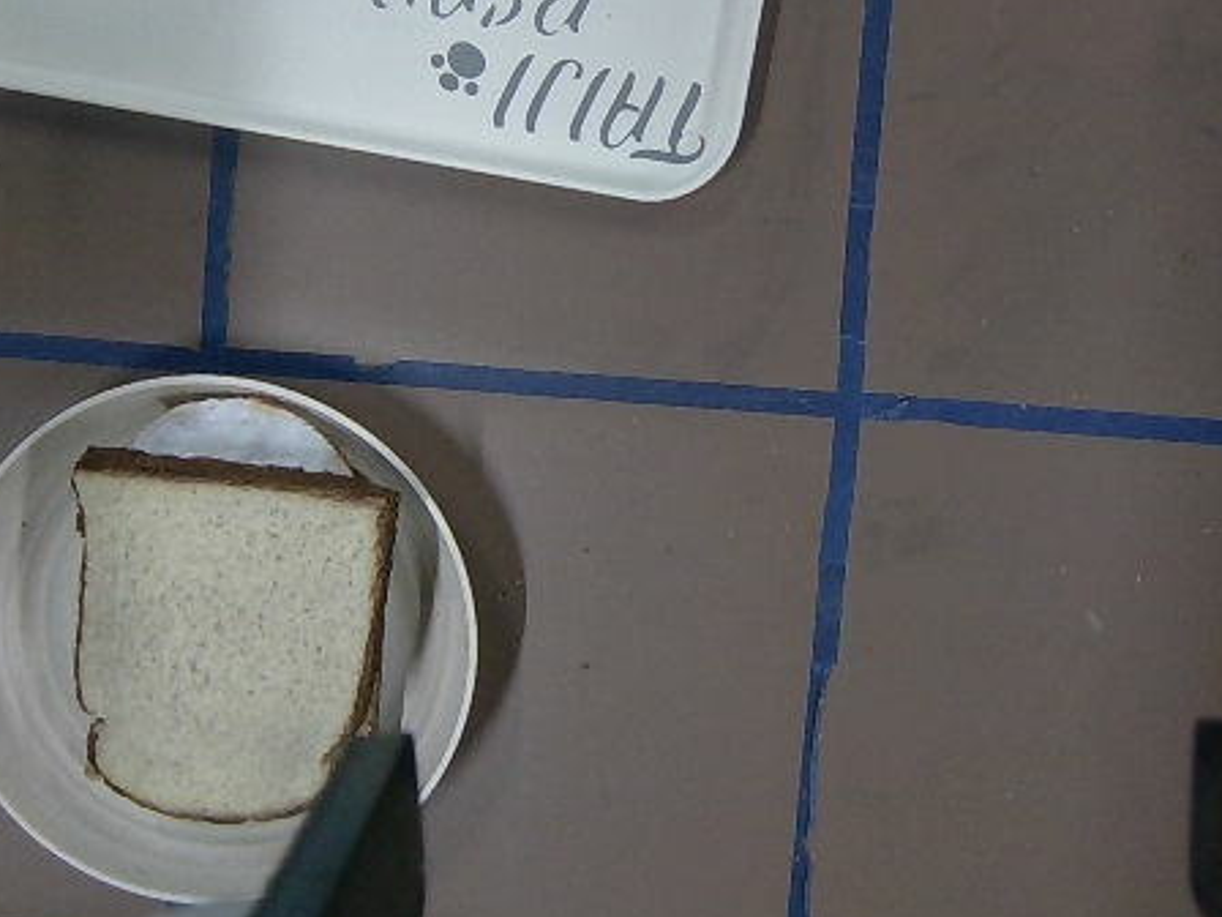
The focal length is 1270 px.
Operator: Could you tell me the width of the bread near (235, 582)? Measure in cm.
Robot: That'd be about 10.5 cm.
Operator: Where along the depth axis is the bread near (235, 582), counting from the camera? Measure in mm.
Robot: It's 447 mm away.
